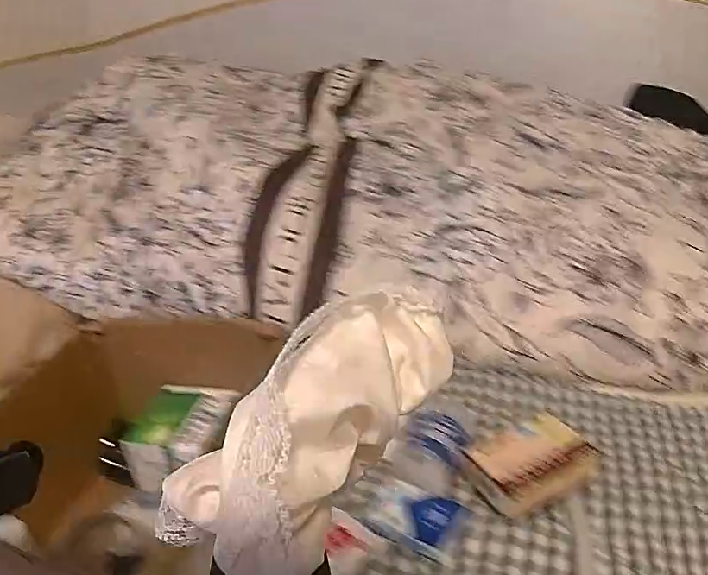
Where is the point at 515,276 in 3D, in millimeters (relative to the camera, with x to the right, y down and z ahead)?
(181, -18, 581)

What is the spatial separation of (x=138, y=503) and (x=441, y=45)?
48.30 inches

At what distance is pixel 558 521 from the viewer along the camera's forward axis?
15.34 inches

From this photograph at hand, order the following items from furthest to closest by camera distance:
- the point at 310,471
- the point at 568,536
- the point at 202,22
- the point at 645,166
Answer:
the point at 202,22
the point at 645,166
the point at 568,536
the point at 310,471

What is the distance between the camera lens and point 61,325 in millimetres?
742

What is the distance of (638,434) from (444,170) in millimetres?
413

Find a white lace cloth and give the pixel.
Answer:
(330,426)

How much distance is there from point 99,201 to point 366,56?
2.698 feet

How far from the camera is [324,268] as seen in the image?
642 mm

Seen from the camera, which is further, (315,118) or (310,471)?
(315,118)

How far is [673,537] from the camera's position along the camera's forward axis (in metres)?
0.355

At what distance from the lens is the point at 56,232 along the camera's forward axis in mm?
746

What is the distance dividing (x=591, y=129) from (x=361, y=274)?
0.453 m

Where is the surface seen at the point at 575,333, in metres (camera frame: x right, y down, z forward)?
(0.242, 0.039, 0.546)

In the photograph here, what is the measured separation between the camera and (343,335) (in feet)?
0.366

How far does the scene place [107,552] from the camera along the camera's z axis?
332 mm

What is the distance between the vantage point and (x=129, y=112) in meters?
0.915

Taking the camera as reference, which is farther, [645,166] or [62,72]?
[62,72]
